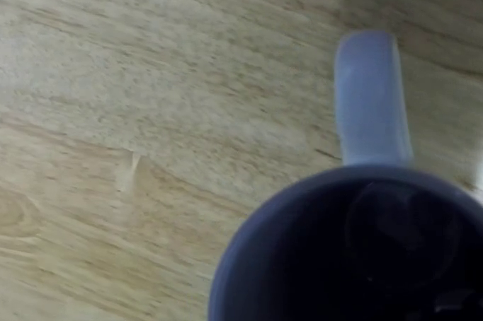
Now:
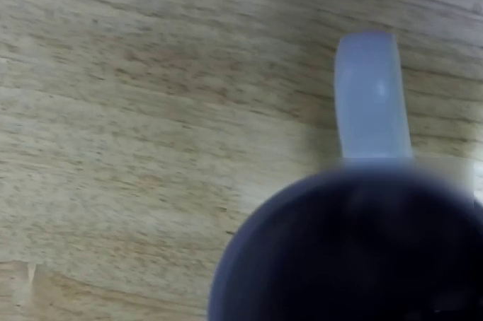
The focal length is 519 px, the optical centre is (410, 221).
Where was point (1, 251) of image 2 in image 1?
[112, 138]
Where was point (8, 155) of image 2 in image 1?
[133, 49]
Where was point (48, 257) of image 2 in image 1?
[152, 150]
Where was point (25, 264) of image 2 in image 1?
[131, 153]
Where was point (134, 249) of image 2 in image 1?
[230, 153]
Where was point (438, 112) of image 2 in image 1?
out of view
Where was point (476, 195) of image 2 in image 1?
out of view
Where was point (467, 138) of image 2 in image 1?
out of view
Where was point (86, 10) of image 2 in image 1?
out of view
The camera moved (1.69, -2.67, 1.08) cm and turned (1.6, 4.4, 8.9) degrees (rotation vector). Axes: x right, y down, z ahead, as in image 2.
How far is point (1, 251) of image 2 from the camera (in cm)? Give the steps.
In image 1: (112, 138)
Lens distortion: small
Corrected for the turn = (112, 138) rotated by (-1.6, -4.4, -8.9) degrees = (49, 201)
Parallax in y = 201 - 251 = -50 px
Pixels from centre = 201 - 221 = -20 px
Depth = (focal length * move down - pixels from centre * move ahead) / parallax = (519 * (-2.67) - (-20) * 1.08) / (-50) = (-1385.73 - (-21.6)) / (-50) = -1364.13 / (-50) = 27.3 cm
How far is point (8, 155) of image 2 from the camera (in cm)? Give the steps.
In image 1: (133, 49)
Lens distortion: small
Corrected for the turn = (133, 49) rotated by (-1.6, -4.4, -8.9) degrees = (58, 107)
Parallax in x = 58 - 8 = 50 px
Pixels from centre = 58 - 410 = -352 px
Depth = (focal length * move right - pixels from centre * move ahead) / parallax = (519 * 1.69 - (-352) * 1.08) / 50 = (877.11 - (-380.16)) / 50 = 1257.27 / 50 = 25.1 cm
